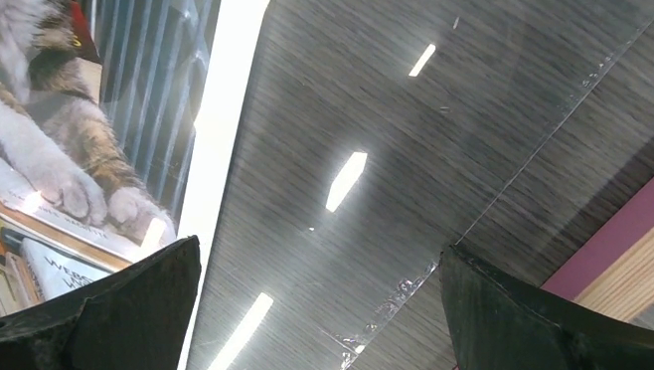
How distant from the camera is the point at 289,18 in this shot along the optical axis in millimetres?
141

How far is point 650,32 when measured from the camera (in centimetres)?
11.4

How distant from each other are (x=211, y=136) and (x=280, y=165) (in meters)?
0.029

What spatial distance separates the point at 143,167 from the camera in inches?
6.90

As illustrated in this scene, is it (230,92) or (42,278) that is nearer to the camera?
(230,92)

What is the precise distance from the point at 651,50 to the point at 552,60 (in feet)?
0.078

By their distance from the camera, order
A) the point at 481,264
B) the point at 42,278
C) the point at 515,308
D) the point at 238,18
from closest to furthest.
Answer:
the point at 515,308, the point at 481,264, the point at 238,18, the point at 42,278

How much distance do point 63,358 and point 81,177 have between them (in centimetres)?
13.4

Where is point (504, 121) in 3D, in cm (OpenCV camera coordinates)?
(5.4, -1.9, 13.1)

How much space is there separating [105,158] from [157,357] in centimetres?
10.0

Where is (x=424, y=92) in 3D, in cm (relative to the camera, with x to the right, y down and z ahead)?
(3.1, -2.9, 13.6)

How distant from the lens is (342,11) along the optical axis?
0.136 metres

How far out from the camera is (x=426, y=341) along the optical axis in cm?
16.3

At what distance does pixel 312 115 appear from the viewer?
14.9 centimetres

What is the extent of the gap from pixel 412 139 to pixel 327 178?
0.033 meters

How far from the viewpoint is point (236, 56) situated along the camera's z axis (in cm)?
14.9

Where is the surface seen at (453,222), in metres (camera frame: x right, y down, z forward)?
(0.043, 0.013, 0.146)

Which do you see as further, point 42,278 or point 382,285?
point 42,278

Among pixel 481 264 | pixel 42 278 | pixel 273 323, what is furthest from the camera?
pixel 42 278

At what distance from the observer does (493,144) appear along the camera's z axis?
134 millimetres

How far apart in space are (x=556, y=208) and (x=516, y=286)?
0.154ft

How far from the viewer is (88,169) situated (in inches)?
7.22
